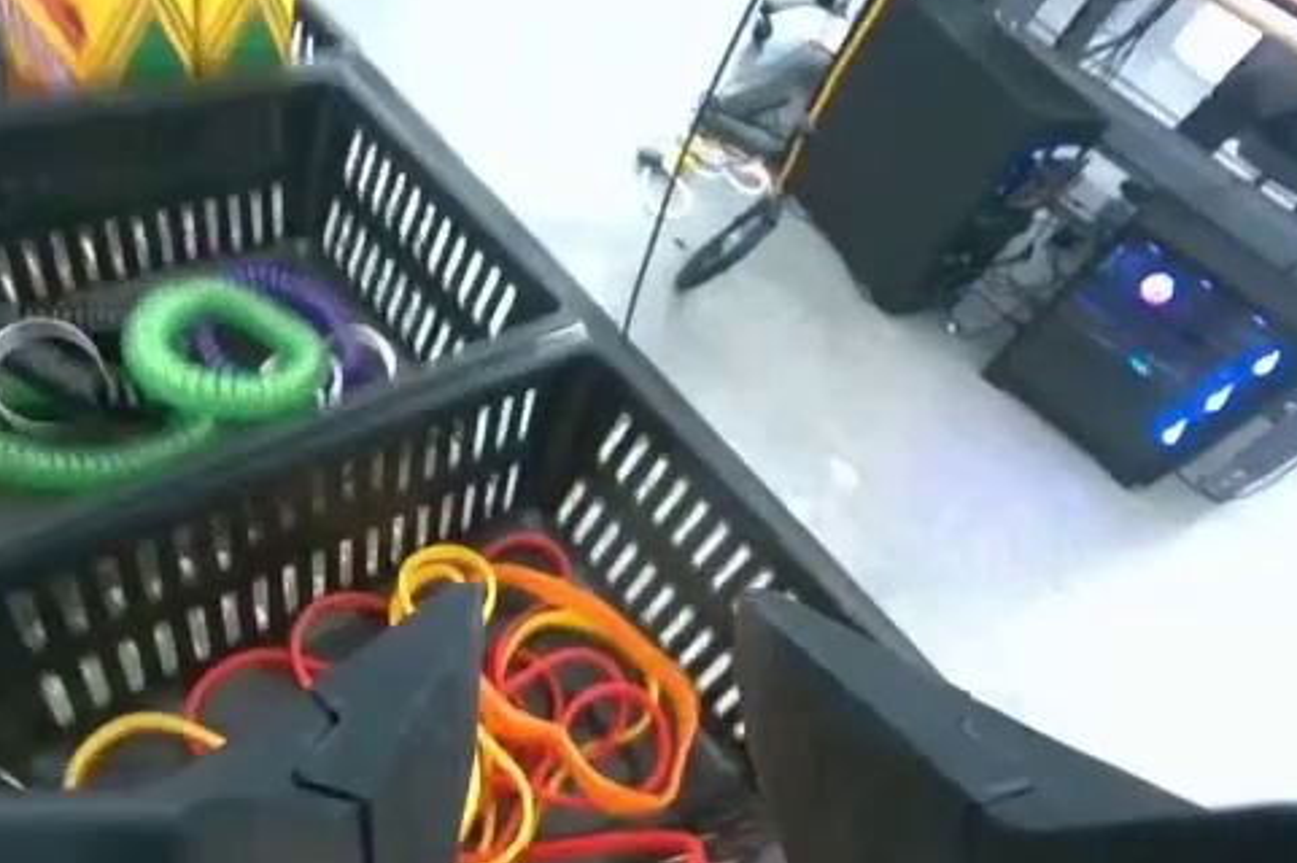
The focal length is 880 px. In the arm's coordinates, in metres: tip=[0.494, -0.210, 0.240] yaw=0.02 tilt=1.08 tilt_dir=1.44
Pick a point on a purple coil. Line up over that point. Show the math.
Purple coil: at (284, 284)
Where the gripper would land: (474, 841)
Error right in the picture ≈ -0.066 m
Error up in the picture ≈ 0.146 m
Picture right, in the arm's axes = (cos(yaw), sin(yaw)) = (cos(0.02), sin(0.02)) = (1.000, 0.020)
Picture up, in the arm's axes = (-sin(yaw), cos(yaw)) = (-0.020, 1.000)
Move = error right × picture right + error up × picture up = -0.066 × (1.000, 0.020) + 0.146 × (-0.020, 1.000) = (-0.069, 0.145) m
Target = tip + move = (0.494, -0.210) + (-0.069, 0.145) = (0.425, -0.065) m
Length of the move = √((-0.069)² + 0.145²) = 0.161 m
Lined up already (within 0.02 m)? 0.161 ≥ 0.02, so no
